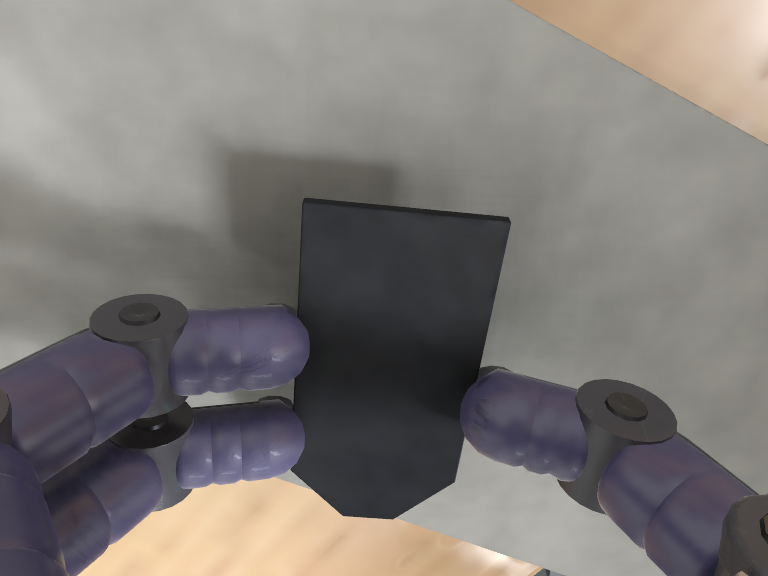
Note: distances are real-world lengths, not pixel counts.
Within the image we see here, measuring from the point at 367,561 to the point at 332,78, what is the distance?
99 mm

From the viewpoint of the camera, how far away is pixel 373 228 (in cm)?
7.5

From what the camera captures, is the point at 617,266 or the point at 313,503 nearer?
the point at 617,266

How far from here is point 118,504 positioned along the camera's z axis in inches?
2.77

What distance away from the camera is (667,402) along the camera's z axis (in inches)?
4.37

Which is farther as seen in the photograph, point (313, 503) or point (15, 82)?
point (313, 503)

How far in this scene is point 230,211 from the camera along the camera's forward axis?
9.3cm

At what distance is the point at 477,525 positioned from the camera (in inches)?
4.93

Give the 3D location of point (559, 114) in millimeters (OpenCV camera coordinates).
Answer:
(24, -24, 87)

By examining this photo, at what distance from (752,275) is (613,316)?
0.072 ft

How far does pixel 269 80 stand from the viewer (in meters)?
0.085

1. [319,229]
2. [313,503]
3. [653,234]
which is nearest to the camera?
[319,229]

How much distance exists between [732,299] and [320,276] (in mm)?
68

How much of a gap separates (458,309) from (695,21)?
0.050 m

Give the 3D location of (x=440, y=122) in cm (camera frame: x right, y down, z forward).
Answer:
(0.8, -2.3, 8.7)

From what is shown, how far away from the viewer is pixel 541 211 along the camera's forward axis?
0.094 meters

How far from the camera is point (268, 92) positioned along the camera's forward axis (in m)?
0.085

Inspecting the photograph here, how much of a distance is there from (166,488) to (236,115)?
1.97 inches

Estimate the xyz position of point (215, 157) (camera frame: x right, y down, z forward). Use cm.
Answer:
(-2.4, -1.9, 9.0)

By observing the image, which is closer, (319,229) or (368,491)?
(319,229)

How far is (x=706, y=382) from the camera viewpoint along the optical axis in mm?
109

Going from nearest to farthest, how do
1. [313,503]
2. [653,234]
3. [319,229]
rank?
[319,229] → [653,234] → [313,503]

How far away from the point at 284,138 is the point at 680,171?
5.7 centimetres
